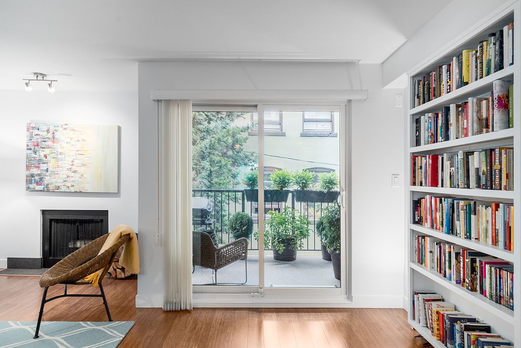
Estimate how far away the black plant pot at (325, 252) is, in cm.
361.5
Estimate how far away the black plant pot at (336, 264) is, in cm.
360.9
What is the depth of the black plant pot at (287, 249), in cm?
362.5
